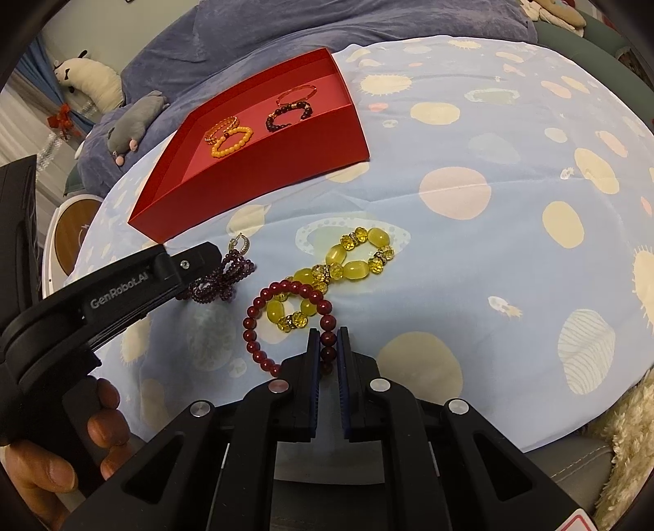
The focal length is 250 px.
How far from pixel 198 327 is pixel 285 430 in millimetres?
135

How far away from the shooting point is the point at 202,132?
33.3cm

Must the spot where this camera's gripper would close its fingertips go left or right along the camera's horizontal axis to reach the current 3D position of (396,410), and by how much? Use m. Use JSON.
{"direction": "right", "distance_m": 0.019}

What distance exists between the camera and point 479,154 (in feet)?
0.48

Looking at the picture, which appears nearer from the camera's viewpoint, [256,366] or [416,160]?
[256,366]

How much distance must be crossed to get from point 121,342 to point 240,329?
182 mm

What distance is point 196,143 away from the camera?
0.32 m

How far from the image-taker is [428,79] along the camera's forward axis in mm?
210

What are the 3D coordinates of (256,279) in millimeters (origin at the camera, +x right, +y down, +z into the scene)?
(-49, 3, 167)

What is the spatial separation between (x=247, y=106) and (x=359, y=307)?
0.36 m

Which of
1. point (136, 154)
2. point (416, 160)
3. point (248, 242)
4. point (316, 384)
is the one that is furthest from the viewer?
point (136, 154)

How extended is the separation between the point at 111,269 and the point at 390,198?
0.15 metres

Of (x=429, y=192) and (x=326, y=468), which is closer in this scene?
(x=326, y=468)

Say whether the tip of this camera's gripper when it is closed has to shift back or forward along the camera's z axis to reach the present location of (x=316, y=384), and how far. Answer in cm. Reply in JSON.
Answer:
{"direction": "back", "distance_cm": 4.5}

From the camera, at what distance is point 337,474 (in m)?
0.10

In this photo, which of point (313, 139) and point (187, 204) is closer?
point (313, 139)

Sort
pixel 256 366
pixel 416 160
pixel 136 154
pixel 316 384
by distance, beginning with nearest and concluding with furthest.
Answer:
pixel 316 384 < pixel 256 366 < pixel 416 160 < pixel 136 154

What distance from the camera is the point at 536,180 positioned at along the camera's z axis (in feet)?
0.40

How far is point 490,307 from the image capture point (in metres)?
0.11

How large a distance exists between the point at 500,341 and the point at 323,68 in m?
0.38

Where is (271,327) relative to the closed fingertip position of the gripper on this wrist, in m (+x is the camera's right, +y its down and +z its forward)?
(-0.035, -0.004, 0.019)

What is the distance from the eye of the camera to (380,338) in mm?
124

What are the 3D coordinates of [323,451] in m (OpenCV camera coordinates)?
(-0.002, 0.090, 0.107)

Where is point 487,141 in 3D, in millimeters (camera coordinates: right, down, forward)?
(124, -105, 150)

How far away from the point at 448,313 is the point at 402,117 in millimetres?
177

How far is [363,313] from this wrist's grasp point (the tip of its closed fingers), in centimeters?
2.4

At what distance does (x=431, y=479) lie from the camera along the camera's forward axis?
4.0 centimetres
